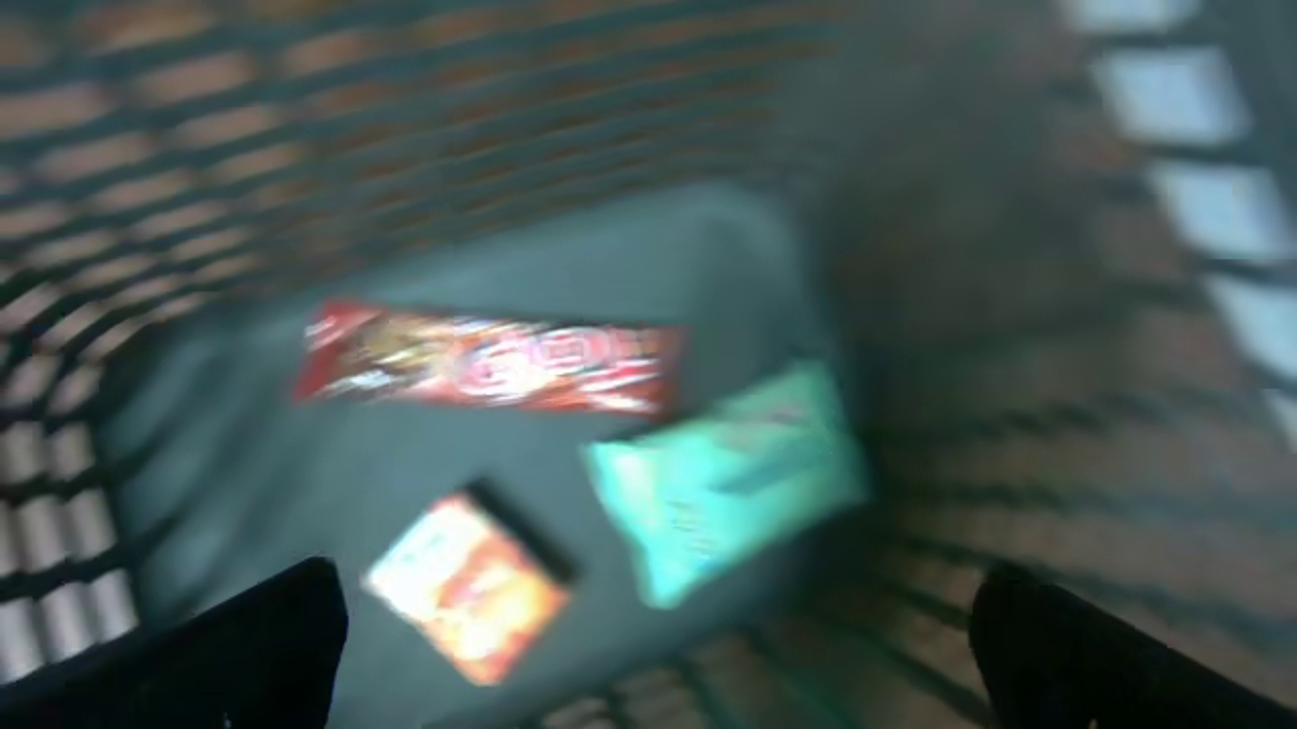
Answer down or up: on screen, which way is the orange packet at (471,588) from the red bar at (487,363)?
Down
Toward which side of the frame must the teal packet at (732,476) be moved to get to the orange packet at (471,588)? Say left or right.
Left
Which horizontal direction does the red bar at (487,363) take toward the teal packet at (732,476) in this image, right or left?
Right
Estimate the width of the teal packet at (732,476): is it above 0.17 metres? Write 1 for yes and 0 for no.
0
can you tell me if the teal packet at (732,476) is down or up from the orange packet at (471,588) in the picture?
Up
